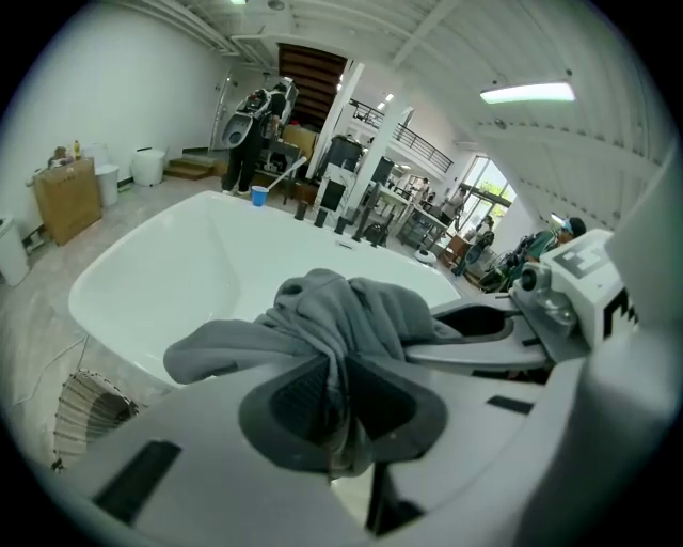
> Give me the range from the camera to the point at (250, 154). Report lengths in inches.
approx. 62.8 in
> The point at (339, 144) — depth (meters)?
approx. 2.322 m
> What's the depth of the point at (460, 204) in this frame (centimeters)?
approx. 365.8 cm
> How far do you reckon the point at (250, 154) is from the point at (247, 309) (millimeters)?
approx. 2010 mm
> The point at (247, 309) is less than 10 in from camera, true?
no
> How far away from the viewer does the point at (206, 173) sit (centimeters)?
approx. 201.3 cm
